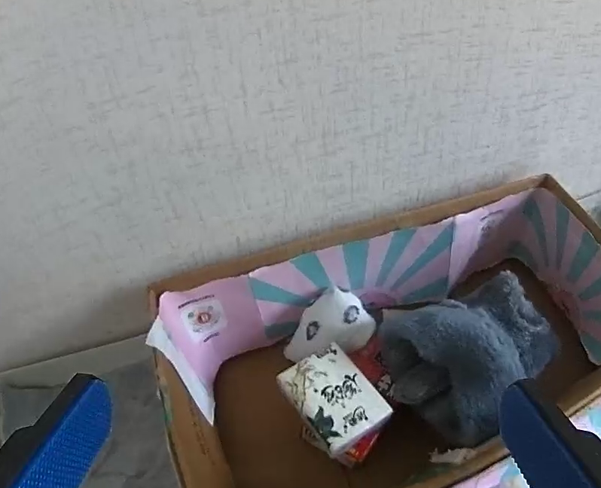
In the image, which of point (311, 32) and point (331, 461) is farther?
point (331, 461)

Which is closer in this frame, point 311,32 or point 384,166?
point 311,32

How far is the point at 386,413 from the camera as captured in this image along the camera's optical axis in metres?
0.264

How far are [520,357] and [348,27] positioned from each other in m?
0.227

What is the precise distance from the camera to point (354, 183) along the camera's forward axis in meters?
0.318

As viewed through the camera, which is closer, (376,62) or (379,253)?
(376,62)

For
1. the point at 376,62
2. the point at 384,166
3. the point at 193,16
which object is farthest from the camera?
the point at 384,166

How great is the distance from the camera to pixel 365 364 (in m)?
0.297

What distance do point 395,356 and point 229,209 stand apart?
0.142 metres

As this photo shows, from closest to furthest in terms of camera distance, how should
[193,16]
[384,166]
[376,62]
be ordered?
[193,16]
[376,62]
[384,166]

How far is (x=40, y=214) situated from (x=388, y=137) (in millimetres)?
227

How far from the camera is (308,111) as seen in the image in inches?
10.56

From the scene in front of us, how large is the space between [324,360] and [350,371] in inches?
0.72

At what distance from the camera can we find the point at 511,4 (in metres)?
0.253

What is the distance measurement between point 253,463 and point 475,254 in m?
0.239

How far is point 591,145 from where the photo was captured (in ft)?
1.249

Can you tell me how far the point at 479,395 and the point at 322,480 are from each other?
0.119 m

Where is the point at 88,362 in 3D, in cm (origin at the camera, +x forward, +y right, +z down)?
(34.8, -17.6, 9.7)

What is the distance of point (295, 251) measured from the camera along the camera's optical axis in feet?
1.009

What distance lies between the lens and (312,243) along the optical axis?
1.015ft

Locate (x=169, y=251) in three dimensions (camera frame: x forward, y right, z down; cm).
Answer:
(30.2, -8.8, 0.5)

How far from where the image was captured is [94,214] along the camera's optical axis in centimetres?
26.4

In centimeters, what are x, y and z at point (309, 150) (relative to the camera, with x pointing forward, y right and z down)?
(28.8, 0.5, -5.9)
